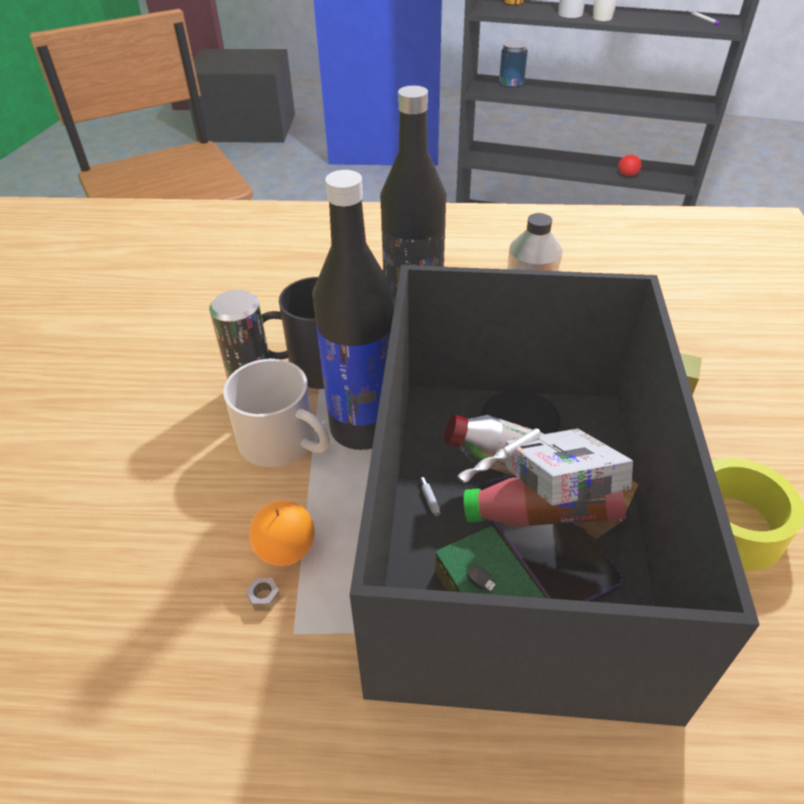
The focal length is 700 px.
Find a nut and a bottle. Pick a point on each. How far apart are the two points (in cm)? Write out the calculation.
Nut: at (260, 587), depth ≈ 64.3 cm
Bottle: at (534, 509), depth ≈ 61.2 cm
Difference in the image plane ≈ 25.9 cm
Depth difference = 64.3 - 61.2 = 3.1 cm
Total distance = sqrt(difference in the image plane^2 + depth difference^2) = sqrt(25.9^2 + 3.1^2) = 26.1 cm
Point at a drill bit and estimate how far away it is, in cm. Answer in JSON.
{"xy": [501, 454], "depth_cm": 59.9}
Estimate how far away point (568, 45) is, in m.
3.460
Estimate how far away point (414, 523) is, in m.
0.695
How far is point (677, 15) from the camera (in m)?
2.182
